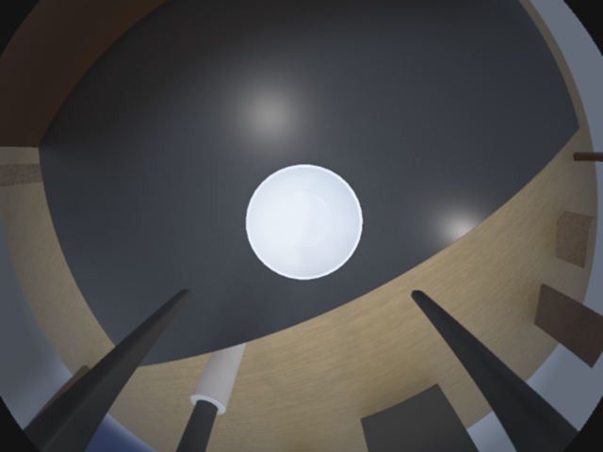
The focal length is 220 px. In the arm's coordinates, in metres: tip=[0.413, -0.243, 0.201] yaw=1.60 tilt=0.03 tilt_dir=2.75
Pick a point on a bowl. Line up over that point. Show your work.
Bowl: pixel (303, 221)
Where the gripper would land: (300, 221)
Gap right in the picture ≈ 0.005 m
Gap up in the picture ≈ 0.001 m
Picture right, in the arm's axes = (cos(yaw), sin(yaw)) = (cos(1.60), sin(1.60)) = (-0.029, 1.000)
Picture up, in the arm's axes = (-sin(yaw), cos(yaw)) = (-1.000, -0.029)
Move = gap right × picture right + gap up × picture up = 0.005 × (-0.029, 1.000) + 0.001 × (-1.000, -0.029) = (-0.001, 0.005) m
Target = tip + move = (0.413, -0.243) + (-0.001, 0.005) = (0.412, -0.238) m
Distance to move = √((-0.001)² + 0.005²) = 0.005 m
Lined up already (within 0.02 m)? 0.005 < 0.02, so yes
